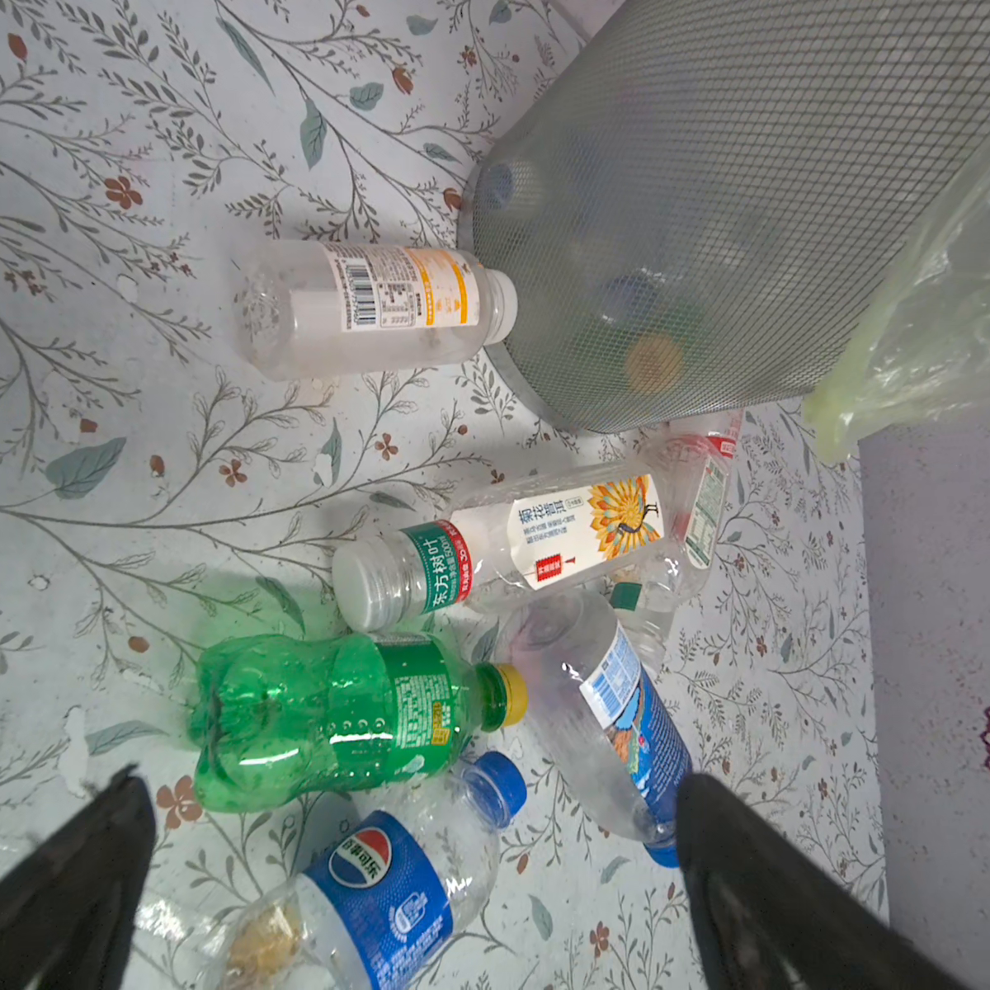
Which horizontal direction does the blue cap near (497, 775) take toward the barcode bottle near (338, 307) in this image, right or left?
left
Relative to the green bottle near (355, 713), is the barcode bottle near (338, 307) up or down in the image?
up
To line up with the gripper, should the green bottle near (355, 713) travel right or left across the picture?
right
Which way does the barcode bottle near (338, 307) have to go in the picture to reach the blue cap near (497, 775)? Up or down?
down
